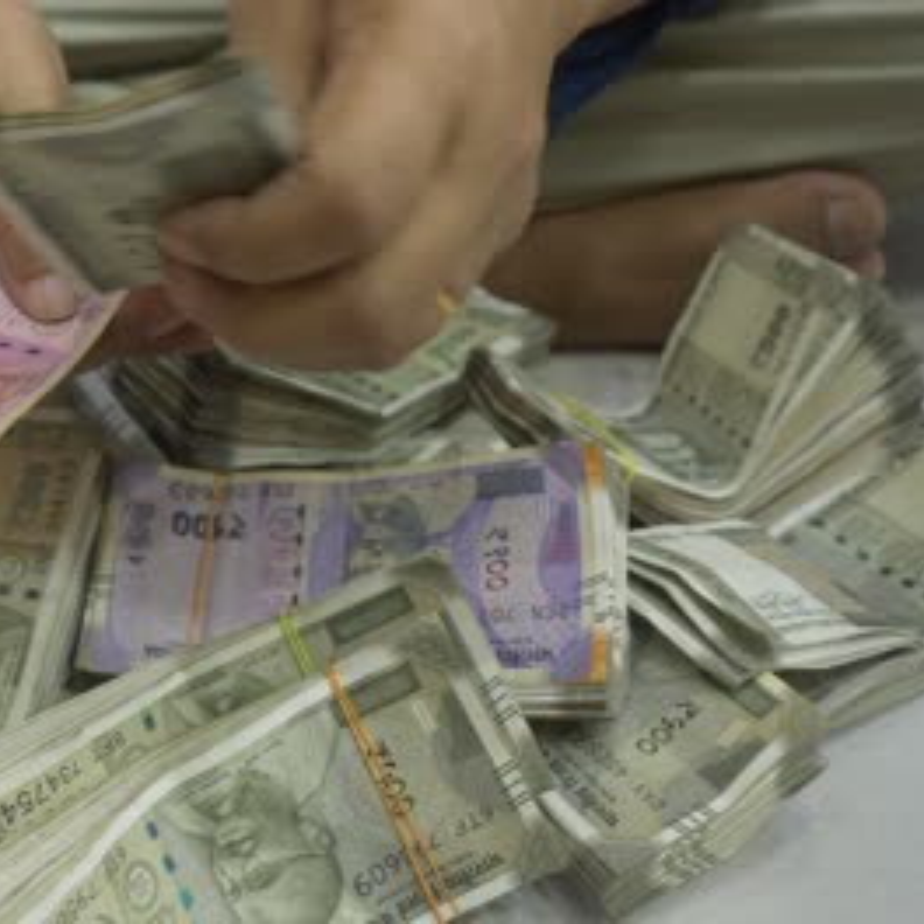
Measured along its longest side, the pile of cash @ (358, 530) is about 13 cm.
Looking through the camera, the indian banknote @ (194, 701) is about 51 cm away.
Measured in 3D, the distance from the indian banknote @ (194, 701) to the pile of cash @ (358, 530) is 8 cm.
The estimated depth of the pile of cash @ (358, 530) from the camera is 56 cm.
